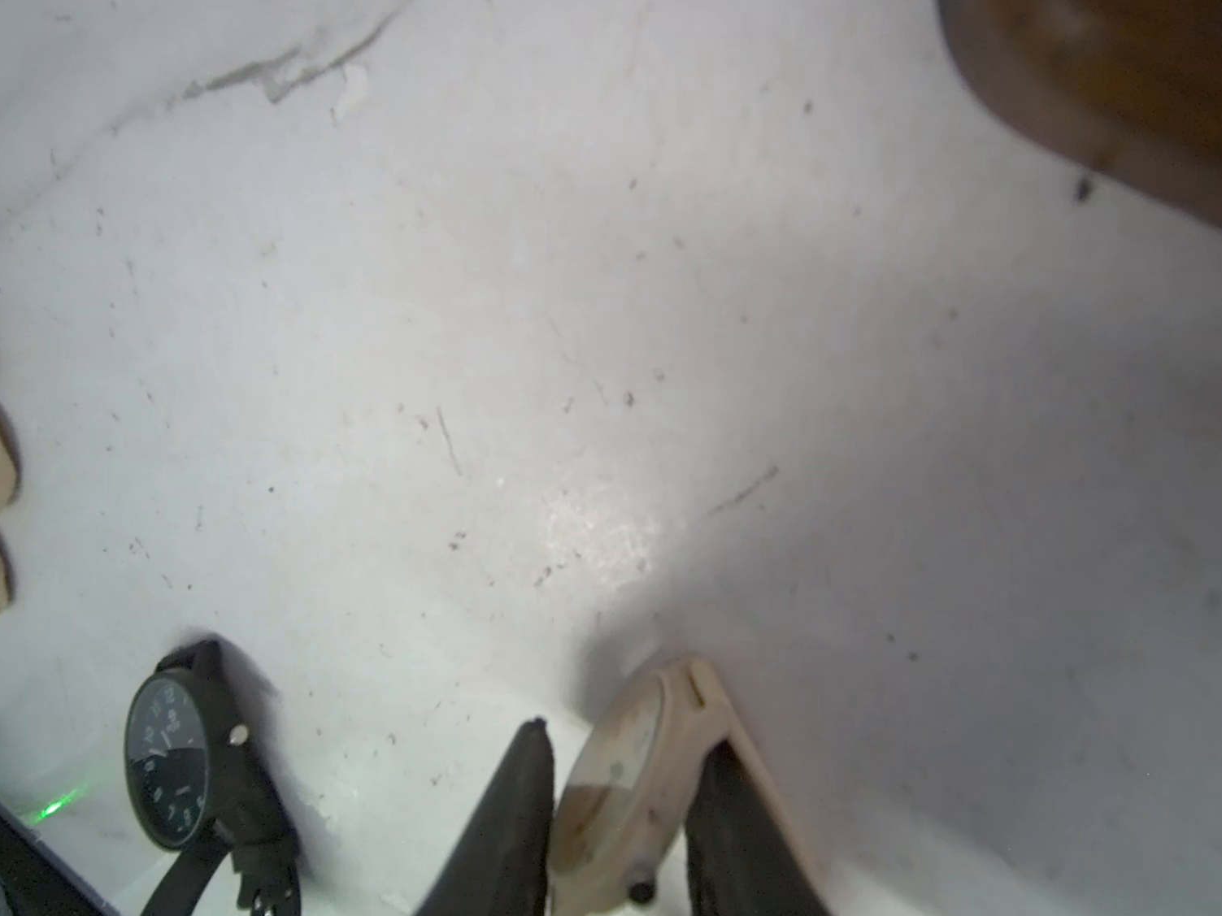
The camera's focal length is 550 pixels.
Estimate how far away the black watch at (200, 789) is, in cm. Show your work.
Real size ≈ 3.7 cm
Endpoints: (129, 794), (272, 786)
Size in the image = √((272 − 129)² + (794 − 786)²) = 143 px
Depth = focal length × real size / size in the image = 550 × 3.7 / 143 = 14.2 cm
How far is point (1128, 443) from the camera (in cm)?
6.8
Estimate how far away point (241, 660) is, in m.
0.142
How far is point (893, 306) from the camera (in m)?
0.074
